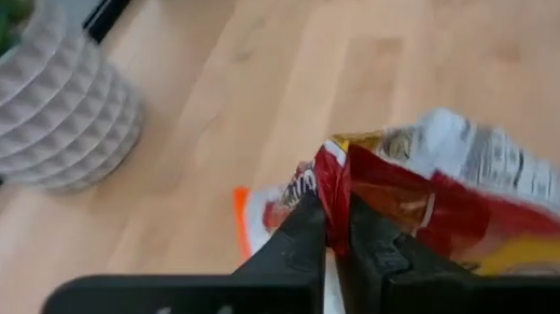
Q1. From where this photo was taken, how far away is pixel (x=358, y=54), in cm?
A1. 30.9 cm

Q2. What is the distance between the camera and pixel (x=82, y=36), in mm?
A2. 275 mm

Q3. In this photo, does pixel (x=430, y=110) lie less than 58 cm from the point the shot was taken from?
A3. yes

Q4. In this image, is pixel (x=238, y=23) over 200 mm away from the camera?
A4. yes

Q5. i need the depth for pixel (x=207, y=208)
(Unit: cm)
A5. 27.3 cm

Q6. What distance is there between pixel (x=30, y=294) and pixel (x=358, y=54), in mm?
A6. 328 mm

